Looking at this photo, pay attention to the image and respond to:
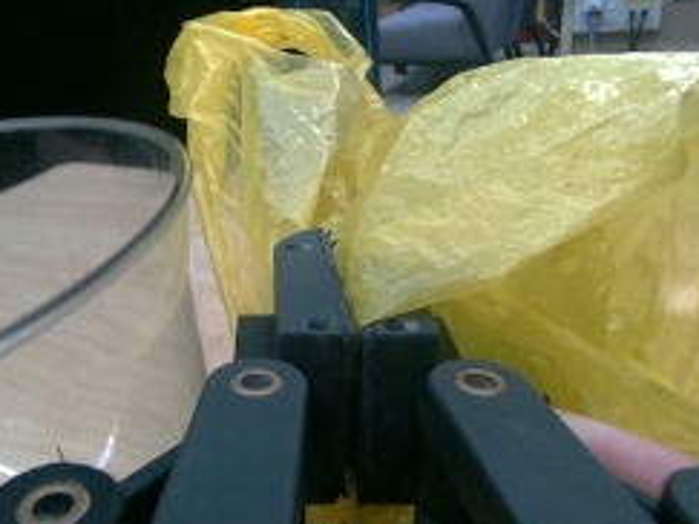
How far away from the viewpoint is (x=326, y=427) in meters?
0.08

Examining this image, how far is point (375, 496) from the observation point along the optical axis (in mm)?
84

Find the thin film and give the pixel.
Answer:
(562, 188)

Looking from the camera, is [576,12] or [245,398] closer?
[245,398]

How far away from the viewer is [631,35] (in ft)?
4.67

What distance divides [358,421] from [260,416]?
23 mm

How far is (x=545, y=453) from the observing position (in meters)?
0.06

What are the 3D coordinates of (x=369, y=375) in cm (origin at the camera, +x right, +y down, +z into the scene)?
(0.2, 1.4, 8.1)

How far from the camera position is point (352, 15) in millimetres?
1913

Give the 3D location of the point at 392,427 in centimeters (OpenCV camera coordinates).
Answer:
(0.5, 2.1, 8.2)

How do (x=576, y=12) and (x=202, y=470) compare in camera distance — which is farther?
(x=576, y=12)

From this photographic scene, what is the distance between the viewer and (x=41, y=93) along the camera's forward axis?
1.32m

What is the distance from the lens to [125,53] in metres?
1.44

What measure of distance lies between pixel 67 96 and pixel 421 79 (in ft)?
8.47

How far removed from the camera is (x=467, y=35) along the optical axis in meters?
3.17

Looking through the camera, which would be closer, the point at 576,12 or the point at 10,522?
the point at 10,522

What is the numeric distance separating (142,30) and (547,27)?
2603 millimetres
